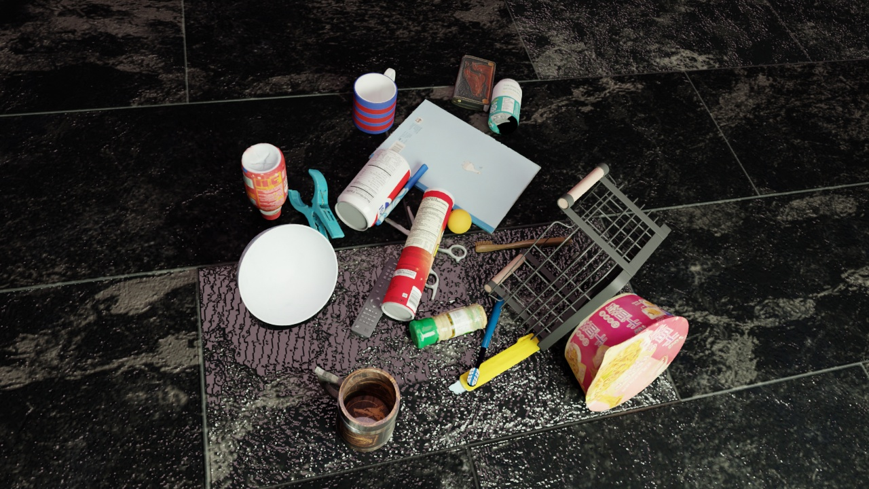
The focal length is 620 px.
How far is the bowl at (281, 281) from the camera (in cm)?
89.0
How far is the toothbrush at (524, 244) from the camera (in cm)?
102.2
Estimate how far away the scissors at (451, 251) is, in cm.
98.8
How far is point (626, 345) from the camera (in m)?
0.83
